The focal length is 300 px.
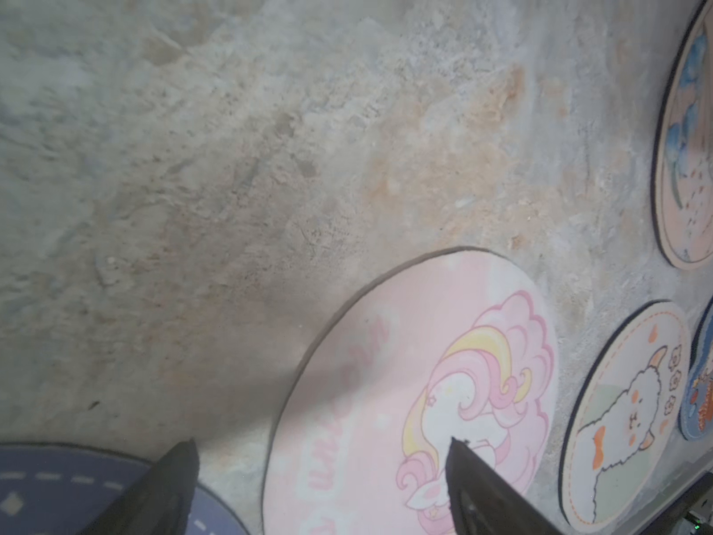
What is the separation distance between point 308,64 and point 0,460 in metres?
0.12

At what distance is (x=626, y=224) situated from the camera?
0.637ft

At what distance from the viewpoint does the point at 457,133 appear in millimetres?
119

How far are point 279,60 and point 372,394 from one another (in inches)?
4.40

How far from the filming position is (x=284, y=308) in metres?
0.10

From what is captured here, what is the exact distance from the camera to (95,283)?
0.225 ft

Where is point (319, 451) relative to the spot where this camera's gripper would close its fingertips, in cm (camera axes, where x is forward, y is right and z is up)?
(1.8, -0.5, -1.3)

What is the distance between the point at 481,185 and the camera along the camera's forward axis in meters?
0.13

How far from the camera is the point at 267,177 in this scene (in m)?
0.09

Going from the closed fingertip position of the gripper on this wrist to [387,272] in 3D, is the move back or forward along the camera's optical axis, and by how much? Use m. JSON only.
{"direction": "forward", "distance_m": 0.020}

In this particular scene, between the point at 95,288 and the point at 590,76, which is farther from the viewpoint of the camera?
the point at 590,76

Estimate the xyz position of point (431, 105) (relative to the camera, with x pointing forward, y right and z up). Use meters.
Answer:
(0.111, 0.026, 0.054)

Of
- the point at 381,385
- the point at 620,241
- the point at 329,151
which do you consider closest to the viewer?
the point at 329,151

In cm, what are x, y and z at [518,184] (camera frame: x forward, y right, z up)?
(14.1, 7.0, 3.4)

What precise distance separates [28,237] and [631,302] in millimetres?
299

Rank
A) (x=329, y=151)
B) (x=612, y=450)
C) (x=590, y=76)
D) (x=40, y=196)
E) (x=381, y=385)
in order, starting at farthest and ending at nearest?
(x=612, y=450) > (x=590, y=76) > (x=381, y=385) > (x=329, y=151) > (x=40, y=196)

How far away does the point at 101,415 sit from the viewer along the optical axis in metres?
0.07

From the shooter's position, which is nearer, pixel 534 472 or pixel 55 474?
pixel 55 474

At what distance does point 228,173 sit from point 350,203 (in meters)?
0.04

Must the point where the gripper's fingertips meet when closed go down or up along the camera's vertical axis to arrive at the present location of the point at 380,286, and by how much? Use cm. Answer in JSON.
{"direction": "up", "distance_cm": 4.6}

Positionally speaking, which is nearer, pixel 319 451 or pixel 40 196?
pixel 40 196

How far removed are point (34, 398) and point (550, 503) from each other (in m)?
0.29

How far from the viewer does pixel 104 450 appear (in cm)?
7.5

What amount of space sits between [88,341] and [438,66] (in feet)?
0.44

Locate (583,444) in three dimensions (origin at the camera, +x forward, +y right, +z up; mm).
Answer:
(221, 155, -114)

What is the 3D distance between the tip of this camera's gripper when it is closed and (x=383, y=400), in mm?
36

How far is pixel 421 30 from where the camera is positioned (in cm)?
10.4
